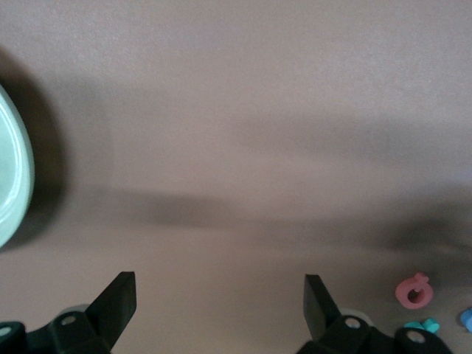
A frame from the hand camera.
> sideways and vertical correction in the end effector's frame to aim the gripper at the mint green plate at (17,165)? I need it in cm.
16.8 cm to the left; 6.8 cm up.
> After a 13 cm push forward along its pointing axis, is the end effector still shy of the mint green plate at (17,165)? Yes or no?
No.
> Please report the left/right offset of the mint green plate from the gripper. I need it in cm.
16.8 cm to the left.
